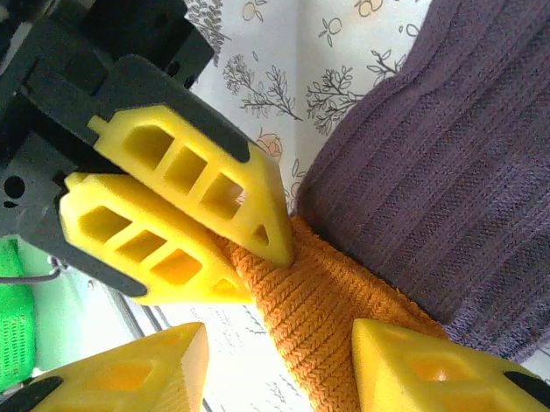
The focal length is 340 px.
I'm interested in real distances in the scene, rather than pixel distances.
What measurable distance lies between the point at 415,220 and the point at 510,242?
24mm

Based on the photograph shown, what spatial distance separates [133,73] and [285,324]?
77 millimetres

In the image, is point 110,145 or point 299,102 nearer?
point 110,145

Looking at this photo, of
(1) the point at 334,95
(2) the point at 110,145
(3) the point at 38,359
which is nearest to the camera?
(2) the point at 110,145

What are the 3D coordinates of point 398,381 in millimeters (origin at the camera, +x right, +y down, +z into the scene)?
(22, 31, 60)

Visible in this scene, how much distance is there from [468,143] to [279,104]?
80 mm

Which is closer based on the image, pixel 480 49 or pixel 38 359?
pixel 480 49

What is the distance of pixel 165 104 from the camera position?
0.086 metres

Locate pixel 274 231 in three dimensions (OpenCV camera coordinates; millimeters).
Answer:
(0, 7, 98)

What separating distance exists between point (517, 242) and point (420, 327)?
32 millimetres

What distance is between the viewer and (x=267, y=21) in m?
0.149

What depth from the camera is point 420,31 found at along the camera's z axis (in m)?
0.103

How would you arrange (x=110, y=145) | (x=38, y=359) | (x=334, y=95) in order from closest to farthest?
(x=110, y=145) → (x=334, y=95) → (x=38, y=359)

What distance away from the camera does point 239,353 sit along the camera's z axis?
18.5cm

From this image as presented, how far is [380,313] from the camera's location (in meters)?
0.094

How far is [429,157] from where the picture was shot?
9.9 centimetres

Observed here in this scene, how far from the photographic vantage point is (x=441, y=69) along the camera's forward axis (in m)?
0.098

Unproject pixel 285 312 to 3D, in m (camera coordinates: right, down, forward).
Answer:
(0.003, 0.030, 0.096)

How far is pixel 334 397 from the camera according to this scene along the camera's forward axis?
0.089 m

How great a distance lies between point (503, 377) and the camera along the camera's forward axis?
60mm

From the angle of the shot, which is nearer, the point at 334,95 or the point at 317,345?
the point at 317,345

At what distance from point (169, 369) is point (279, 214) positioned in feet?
0.162

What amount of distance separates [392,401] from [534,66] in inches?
3.32
